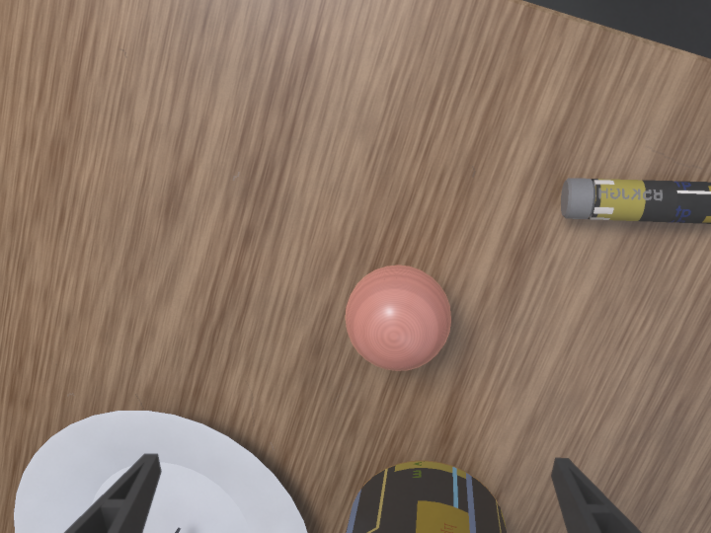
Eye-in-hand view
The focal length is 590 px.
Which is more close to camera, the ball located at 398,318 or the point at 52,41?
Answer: the ball located at 398,318
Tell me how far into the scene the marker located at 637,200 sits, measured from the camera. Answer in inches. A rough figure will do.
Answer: approximately 9 in
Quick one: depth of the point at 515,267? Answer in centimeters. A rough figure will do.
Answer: approximately 25 cm
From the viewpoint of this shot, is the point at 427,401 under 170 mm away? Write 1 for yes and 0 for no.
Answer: 0
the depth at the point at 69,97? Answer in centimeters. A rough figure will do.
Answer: approximately 26 cm
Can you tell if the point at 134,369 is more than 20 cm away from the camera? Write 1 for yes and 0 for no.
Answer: 1
